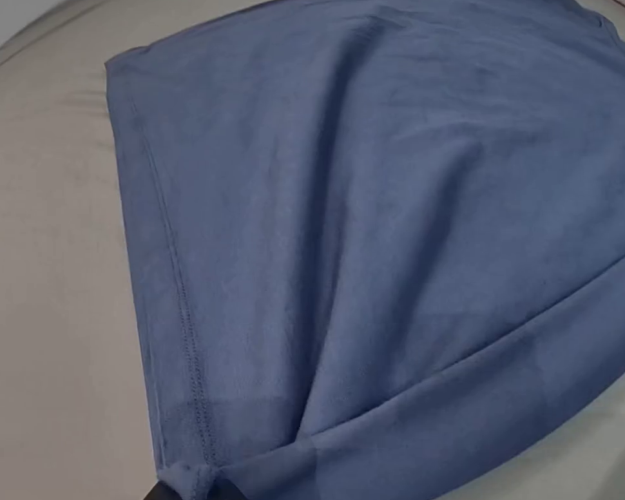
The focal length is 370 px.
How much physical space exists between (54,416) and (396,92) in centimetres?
28.6

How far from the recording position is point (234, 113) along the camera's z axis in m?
0.253

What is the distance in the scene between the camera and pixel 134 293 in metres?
0.169

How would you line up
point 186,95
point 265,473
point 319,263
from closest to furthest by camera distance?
point 265,473 < point 319,263 < point 186,95

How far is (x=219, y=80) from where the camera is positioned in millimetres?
287

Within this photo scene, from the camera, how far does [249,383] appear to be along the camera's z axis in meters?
0.136

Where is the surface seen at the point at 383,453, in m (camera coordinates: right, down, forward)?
(0.029, 0.069, 0.116)

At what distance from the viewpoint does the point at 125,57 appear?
0.377 metres

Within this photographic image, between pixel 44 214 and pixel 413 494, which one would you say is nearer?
pixel 413 494

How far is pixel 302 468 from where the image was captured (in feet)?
0.367

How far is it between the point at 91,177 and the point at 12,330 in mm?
128

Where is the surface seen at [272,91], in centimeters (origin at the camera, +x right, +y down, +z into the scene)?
(-2.3, -11.9, 26.3)

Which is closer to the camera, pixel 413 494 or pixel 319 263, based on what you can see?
pixel 413 494

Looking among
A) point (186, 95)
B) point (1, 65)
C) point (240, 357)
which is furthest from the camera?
point (1, 65)

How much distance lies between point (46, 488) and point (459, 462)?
0.181 metres

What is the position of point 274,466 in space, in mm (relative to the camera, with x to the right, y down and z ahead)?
(-10, 74, 111)

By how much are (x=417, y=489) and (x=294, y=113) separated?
0.714ft

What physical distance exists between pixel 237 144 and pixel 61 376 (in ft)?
0.571

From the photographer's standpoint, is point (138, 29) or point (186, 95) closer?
point (186, 95)

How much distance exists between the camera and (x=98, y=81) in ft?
1.138

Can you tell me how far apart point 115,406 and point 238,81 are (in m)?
0.257

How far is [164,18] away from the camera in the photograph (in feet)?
1.476

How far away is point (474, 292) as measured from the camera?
0.508 ft
